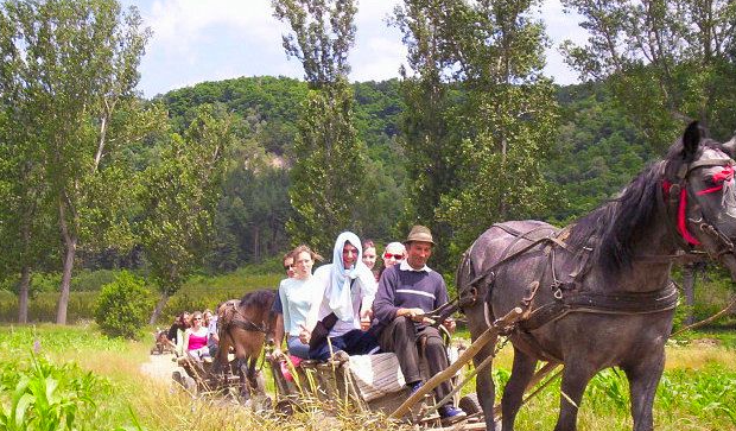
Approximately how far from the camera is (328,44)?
34093mm

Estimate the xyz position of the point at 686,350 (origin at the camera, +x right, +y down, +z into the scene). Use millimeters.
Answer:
(7737, 3285, 22536)

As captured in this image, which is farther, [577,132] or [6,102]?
[577,132]

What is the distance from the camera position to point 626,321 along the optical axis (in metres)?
4.84

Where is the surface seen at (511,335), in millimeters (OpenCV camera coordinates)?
(883, 740, 5718)

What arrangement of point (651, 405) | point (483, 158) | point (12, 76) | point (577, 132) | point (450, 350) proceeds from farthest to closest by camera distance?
point (577, 132), point (12, 76), point (483, 158), point (450, 350), point (651, 405)

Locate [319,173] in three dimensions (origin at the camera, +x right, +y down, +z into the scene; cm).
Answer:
(-178, -154, 3419)

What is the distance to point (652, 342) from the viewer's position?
15.9 ft

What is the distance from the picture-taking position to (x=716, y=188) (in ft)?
14.4

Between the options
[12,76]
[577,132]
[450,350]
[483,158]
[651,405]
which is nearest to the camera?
[651,405]

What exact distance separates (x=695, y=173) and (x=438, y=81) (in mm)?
29107

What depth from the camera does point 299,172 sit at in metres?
34.6

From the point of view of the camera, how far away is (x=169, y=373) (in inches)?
655

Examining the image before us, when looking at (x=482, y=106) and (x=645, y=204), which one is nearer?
(x=645, y=204)

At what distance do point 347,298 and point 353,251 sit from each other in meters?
0.39

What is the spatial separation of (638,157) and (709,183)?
43.4 meters

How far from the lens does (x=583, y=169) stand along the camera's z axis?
159ft

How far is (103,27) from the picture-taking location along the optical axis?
38058 millimetres

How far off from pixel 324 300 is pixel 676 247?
343cm

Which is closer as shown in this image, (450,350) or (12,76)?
(450,350)

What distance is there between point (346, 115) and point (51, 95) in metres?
12.6

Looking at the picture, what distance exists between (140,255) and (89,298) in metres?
19.2

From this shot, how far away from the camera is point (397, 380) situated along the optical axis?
20.5 ft
